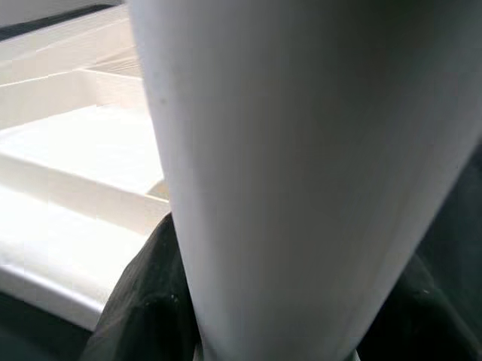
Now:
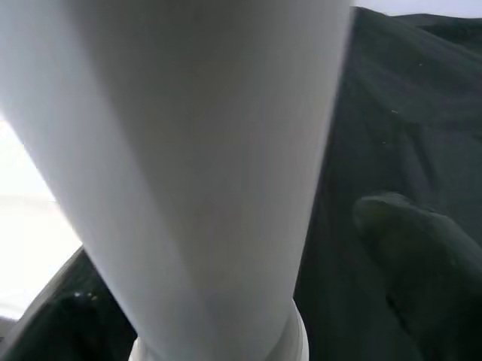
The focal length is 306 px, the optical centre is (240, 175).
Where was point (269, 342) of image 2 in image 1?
out of view
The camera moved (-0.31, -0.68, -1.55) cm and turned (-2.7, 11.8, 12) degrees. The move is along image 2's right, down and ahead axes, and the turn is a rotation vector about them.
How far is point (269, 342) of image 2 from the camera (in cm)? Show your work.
In image 1: out of view, so can't triangulate
Depth ~ 6.8 cm
